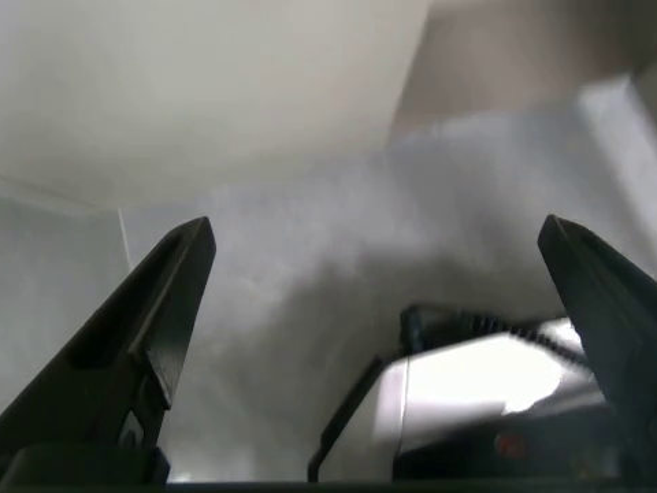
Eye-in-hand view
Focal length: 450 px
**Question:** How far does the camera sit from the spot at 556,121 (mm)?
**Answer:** 730mm

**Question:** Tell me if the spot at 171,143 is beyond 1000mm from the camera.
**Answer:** no

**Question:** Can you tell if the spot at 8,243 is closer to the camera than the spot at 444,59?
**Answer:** yes

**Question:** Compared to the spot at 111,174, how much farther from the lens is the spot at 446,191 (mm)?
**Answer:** 241mm

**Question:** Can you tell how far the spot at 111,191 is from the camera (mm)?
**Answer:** 538mm

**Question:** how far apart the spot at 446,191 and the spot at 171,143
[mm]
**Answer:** 450mm

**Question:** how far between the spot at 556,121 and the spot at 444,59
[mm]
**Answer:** 255mm

